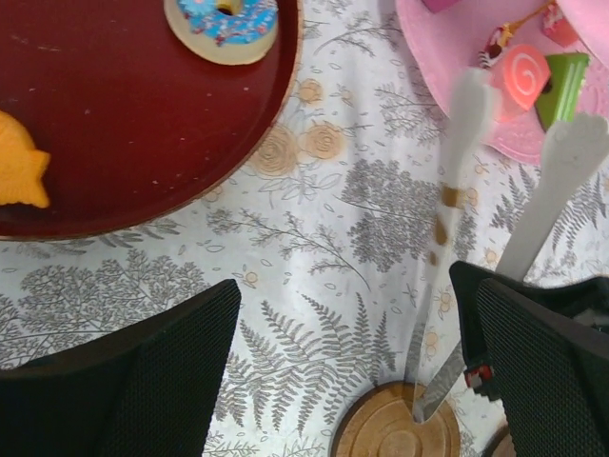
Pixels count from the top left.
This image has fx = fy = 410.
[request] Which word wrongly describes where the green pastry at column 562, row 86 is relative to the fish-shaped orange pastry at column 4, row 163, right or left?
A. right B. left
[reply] B.
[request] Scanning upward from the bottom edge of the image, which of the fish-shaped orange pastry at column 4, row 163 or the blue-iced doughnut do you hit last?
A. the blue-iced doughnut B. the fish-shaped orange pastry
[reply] A.
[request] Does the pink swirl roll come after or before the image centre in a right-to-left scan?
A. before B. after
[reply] A.
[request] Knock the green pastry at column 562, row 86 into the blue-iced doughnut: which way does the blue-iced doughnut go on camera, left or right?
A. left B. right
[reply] A.
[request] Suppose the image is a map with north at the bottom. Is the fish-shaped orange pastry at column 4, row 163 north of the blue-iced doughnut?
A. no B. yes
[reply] B.
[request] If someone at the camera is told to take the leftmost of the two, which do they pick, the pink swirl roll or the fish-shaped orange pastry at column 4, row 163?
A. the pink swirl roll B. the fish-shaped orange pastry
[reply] B.
